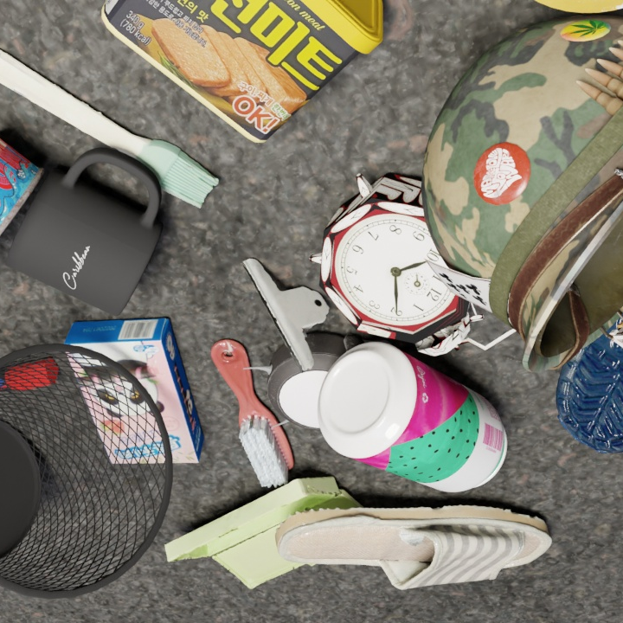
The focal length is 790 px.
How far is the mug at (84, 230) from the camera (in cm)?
57.1
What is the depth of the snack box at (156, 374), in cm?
70.8
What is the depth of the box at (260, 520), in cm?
81.1
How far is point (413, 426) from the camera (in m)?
0.586
